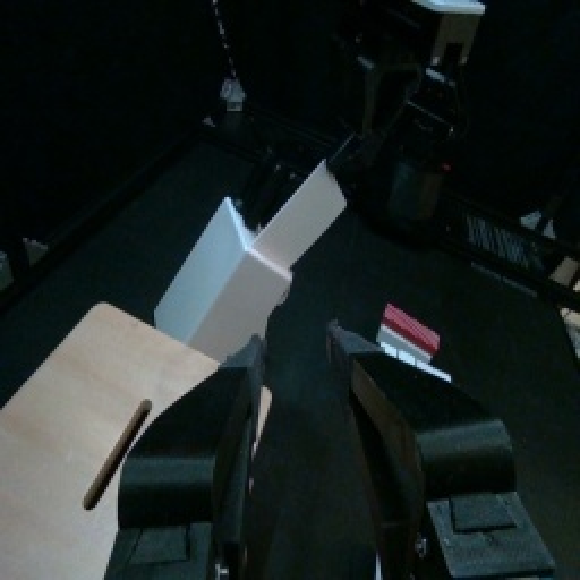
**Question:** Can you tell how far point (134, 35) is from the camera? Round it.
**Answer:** 50 cm

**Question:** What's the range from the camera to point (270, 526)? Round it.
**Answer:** 30 cm

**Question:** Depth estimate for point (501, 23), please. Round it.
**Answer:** 64 cm

